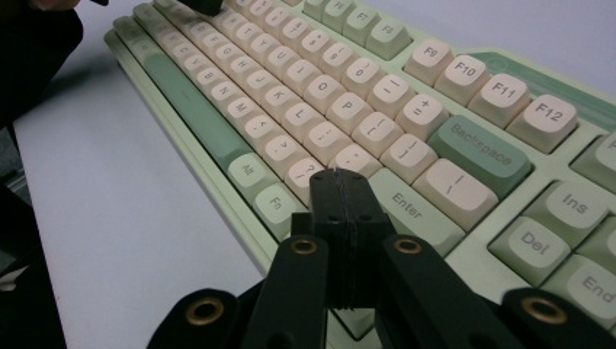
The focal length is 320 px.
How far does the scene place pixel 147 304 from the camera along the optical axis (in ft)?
0.50

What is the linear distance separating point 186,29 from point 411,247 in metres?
0.22

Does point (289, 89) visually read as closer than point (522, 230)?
No

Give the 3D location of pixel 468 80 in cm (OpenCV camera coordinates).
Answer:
(7.0, -4.1, 13.7)

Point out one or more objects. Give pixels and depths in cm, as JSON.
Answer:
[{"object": "dark sleeve", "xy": [32, 50], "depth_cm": 22.7}, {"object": "keyboard", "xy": [305, 87], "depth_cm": 16.7}]

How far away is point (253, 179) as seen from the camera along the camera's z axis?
0.14 meters

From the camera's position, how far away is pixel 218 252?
0.16m

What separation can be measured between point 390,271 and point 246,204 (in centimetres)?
9.0

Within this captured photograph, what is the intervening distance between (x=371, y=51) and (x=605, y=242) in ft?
0.42

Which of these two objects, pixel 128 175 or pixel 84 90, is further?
pixel 84 90

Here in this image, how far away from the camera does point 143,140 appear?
0.694ft

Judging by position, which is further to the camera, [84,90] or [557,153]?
[84,90]

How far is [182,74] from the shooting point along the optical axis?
0.20 meters

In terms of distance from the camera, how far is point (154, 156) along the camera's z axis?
0.20 metres

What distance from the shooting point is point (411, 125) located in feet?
0.45

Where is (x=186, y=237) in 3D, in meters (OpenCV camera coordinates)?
(-0.064, 0.034, 0.166)

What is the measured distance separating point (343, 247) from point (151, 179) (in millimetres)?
156

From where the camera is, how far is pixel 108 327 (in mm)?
149
